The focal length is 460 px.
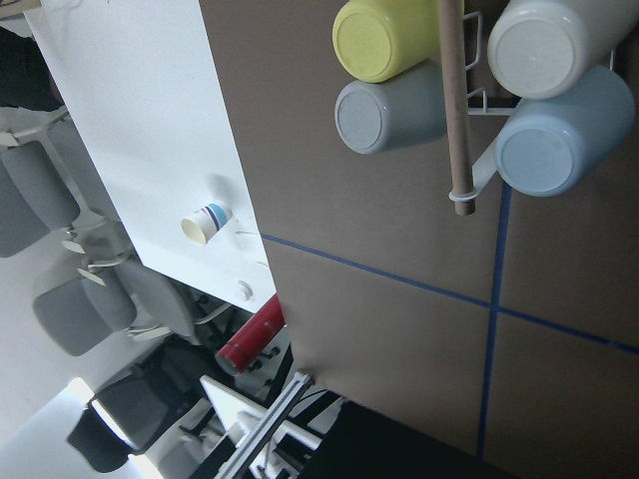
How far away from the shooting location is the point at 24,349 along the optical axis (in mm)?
2408

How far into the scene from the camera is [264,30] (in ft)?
1.818

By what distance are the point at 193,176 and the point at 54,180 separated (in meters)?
1.474

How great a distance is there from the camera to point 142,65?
2.944 ft

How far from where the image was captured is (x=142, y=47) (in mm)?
866

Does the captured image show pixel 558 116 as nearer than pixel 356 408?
Yes

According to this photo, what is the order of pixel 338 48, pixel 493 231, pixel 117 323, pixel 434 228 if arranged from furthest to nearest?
pixel 117 323 > pixel 434 228 > pixel 493 231 > pixel 338 48

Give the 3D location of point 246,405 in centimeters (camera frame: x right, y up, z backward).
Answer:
(-28.1, -62.3, -176.8)

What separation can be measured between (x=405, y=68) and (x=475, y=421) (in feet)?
2.121

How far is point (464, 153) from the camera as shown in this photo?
0.999 ft

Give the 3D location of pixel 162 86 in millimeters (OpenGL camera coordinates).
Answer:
(-305, 302, -899)

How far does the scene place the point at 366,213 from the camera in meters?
0.636

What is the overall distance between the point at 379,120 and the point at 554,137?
0.121 metres

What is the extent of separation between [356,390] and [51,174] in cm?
187.1

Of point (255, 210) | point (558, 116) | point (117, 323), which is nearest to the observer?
point (558, 116)

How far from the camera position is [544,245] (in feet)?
1.675

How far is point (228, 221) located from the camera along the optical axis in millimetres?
1017

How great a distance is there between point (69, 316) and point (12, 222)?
58.1cm

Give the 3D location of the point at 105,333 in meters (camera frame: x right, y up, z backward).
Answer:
(-1.189, -0.508, -2.573)

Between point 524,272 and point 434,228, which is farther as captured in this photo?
point 434,228

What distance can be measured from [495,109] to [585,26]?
0.676 ft

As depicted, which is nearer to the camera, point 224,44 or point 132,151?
point 224,44

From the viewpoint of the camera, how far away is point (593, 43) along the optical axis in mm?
249
